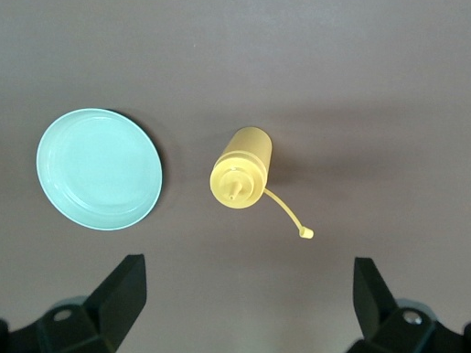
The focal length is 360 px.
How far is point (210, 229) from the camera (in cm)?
59.0
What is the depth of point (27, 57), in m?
0.536
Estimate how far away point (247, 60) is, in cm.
52.5
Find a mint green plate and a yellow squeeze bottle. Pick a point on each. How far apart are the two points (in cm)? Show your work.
Mint green plate: pixel (98, 162), depth ≈ 56.3 cm
Yellow squeeze bottle: pixel (239, 177), depth ≈ 38.6 cm
Difference across the image ≈ 24.4 cm
Depth difference = 56.3 - 38.6 = 17.7 cm
Distance = √(difference across the image² + depth difference²) = √(24.4² + 17.7²) = 30.1 cm
